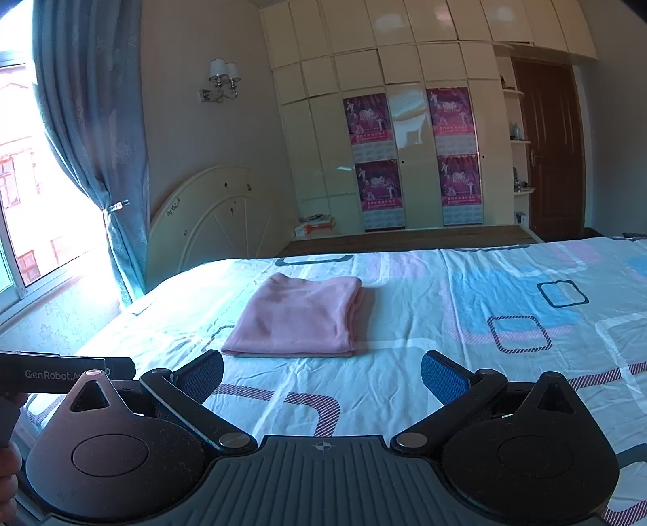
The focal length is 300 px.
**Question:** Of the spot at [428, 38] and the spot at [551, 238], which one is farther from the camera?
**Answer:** The spot at [551, 238].

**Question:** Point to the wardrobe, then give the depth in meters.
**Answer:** [409, 134], 2.37 metres

